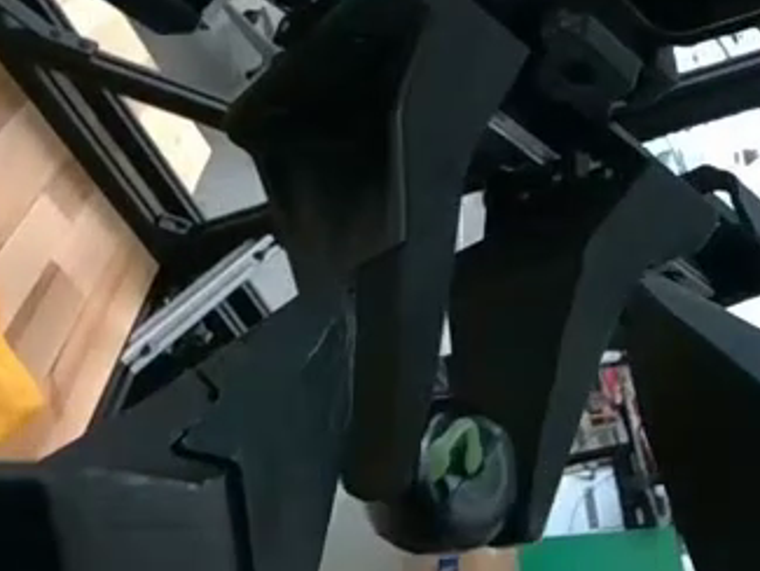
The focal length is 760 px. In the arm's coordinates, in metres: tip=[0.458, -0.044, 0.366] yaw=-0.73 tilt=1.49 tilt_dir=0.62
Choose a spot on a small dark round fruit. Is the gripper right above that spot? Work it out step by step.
Small dark round fruit: pixel (466, 459)
Spot straight below the gripper: (395, 344)
Gap right in the picture: about 0.026 m
Gap up in the picture: about -0.002 m
Picture right, in the arm's axes = (cos(yaw), sin(yaw)) = (cos(-0.73), sin(-0.73)) = (0.745, -0.667)
Picture up, in the arm's axes = (-sin(yaw), cos(yaw)) = (0.667, 0.745)
Move = gap right * picture right + gap up * picture up = 0.026 * (0.745, -0.667) + (-0.002) * (0.667, 0.745) = (0.018, -0.019) m
Target = tip + move = (0.458, -0.044) + (0.018, -0.019) = (0.476, -0.063) m
Distance to move = sqrt(0.018^2 + (-0.019)^2) = 0.026 m
Lined up (within 0.02 m)? 0.026 >= 0.02, so no
